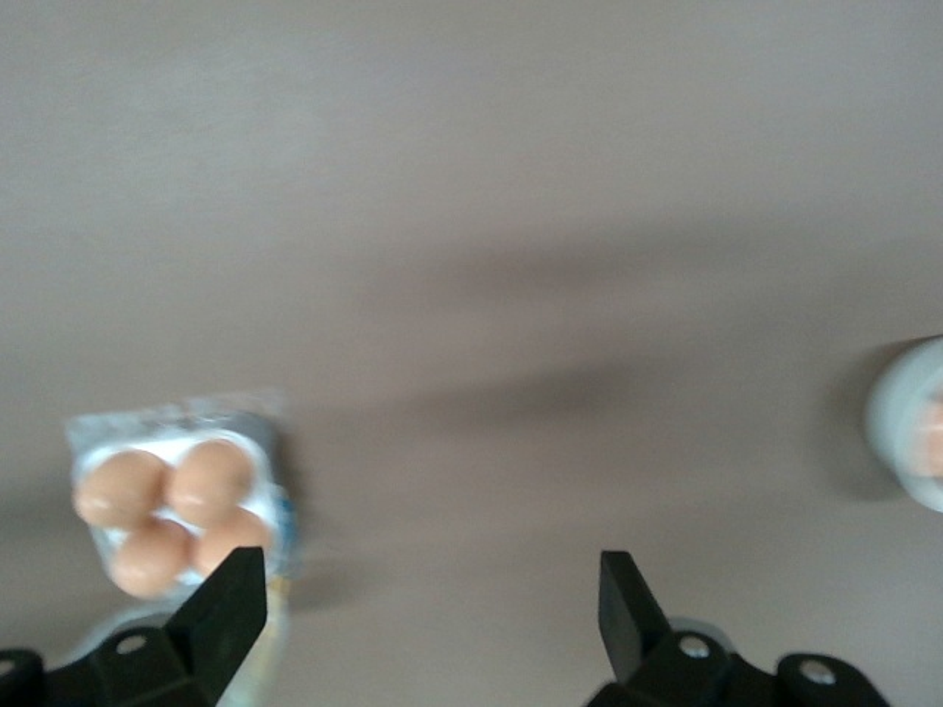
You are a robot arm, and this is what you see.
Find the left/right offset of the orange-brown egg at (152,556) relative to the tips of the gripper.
16.9cm left

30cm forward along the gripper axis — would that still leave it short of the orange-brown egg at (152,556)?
No

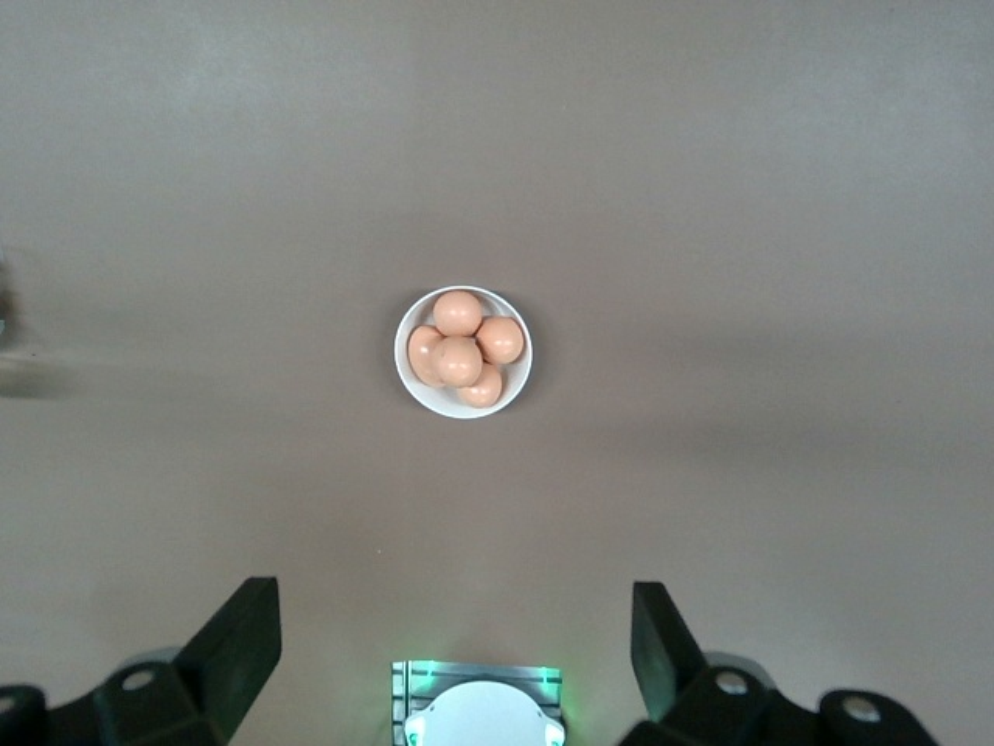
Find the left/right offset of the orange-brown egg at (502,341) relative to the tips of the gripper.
1.6cm right

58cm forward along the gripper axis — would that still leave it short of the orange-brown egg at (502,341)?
No

